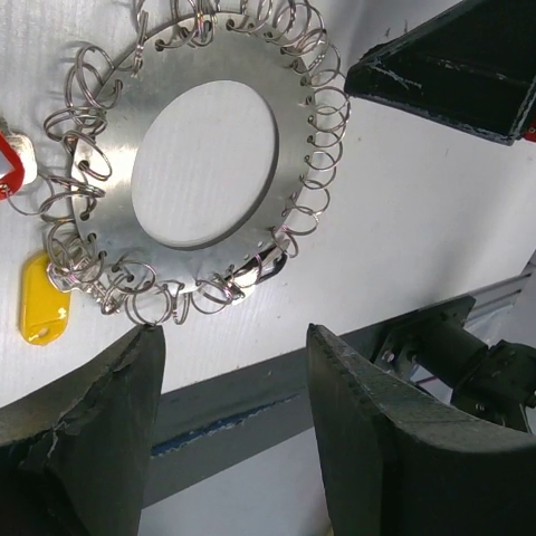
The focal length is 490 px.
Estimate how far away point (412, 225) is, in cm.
35.9
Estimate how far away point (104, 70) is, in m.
0.170
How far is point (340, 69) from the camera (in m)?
0.236
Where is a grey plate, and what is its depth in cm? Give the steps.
Location: (239, 58)
Edges: (163, 280), (238, 34)
Apparent size = √((238 − 163)² + (280 − 34)²) = 257 px
Actual size ≈ 11.4 cm
Depth = focal length × actual size ÷ apparent size = 490 × 11.4 ÷ 257 = 21.7 cm
